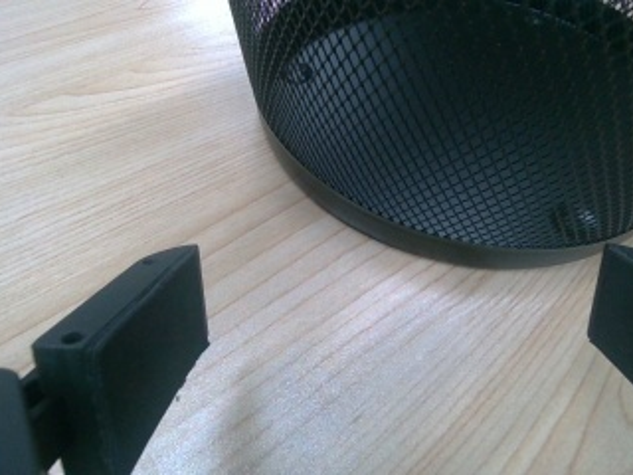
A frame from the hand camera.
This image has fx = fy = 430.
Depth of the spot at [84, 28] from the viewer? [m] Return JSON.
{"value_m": 0.230}
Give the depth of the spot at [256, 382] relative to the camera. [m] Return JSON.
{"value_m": 0.126}
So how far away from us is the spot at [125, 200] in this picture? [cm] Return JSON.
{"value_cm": 16.5}
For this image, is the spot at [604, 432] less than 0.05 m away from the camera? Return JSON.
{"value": false}
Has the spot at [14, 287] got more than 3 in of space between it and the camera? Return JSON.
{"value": true}
